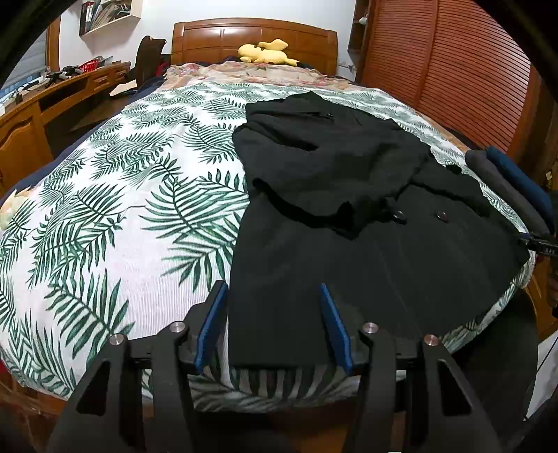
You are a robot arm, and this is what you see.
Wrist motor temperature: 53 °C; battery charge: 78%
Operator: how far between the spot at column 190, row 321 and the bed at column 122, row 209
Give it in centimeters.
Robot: Around 17.0 cm, point to point.
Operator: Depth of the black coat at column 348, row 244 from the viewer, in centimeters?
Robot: The depth is 15.9 cm.
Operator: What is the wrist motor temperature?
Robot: The wrist motor temperature is 53 °C.
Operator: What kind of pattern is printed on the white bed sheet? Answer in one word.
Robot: Leaves
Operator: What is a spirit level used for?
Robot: Checking whether a surface is level
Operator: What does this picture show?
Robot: A black garment is spread out on a bed with a leaf-patterned sheet, with gripper fingers visible at the bottom of the view.
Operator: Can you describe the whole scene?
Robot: This is a bedroom with a large bed that has a wooden headboard and a white sheet with green leaves. A black garment lies partly folded on the bed, and a yellow plush toy rests near the headboard. Wooden furniture stands on both sides, and dark gripper fingers with blue tips reach in from the bottom.
